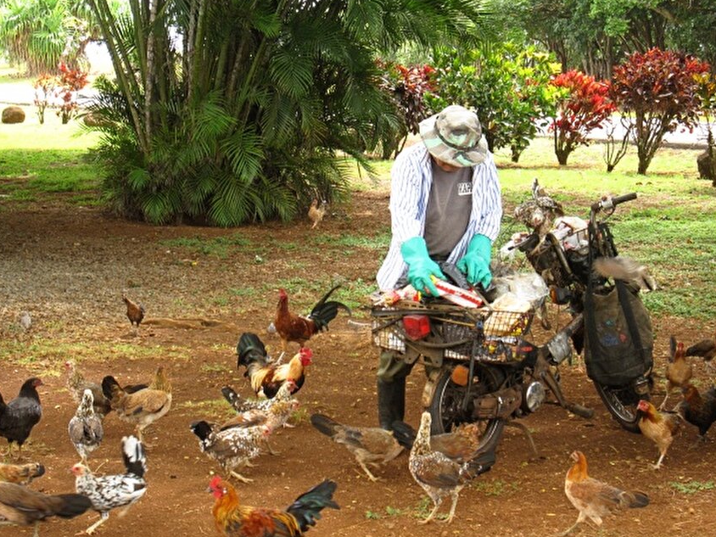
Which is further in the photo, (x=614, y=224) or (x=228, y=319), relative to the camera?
(x=614, y=224)

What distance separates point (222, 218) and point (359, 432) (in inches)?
365

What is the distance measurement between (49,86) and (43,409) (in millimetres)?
30528

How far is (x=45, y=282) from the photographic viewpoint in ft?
38.1

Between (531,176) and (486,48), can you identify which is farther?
(531,176)

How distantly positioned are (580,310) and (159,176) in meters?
9.23

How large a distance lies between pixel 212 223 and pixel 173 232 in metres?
0.75

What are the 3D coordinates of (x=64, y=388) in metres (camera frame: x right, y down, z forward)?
(-2.20, 0.90, 7.86)

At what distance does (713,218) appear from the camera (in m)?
15.7

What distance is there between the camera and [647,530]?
5.22m

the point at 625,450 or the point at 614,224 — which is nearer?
the point at 625,450

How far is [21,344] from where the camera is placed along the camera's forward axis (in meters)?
9.12

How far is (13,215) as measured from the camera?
1600 cm

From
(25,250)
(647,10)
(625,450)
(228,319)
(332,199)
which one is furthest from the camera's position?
(647,10)

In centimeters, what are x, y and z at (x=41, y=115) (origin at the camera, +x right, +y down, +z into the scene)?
(-1074, -518, 3546)

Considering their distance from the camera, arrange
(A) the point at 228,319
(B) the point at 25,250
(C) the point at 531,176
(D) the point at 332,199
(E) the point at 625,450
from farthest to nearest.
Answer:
(C) the point at 531,176
(D) the point at 332,199
(B) the point at 25,250
(A) the point at 228,319
(E) the point at 625,450

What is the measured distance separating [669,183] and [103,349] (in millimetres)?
13866

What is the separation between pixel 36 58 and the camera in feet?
168

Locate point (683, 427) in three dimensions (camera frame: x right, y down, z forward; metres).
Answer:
(2.17, 1.06, 6.99)

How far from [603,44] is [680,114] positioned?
87.3ft

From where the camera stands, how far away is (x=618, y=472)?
611 cm

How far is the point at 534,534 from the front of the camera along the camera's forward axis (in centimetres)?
522

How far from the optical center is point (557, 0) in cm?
4467
